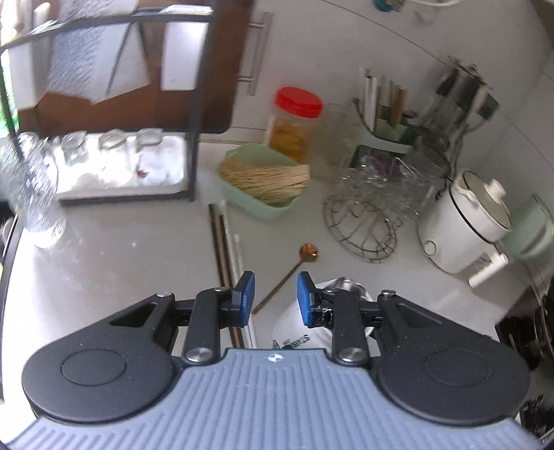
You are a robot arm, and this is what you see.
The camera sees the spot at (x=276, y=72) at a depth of forty-five centimetres.
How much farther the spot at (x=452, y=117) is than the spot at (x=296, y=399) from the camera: forty-seven centimetres.
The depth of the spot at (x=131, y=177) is thirty-nine centimetres.
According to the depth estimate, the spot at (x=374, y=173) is forty-two centimetres from the camera.
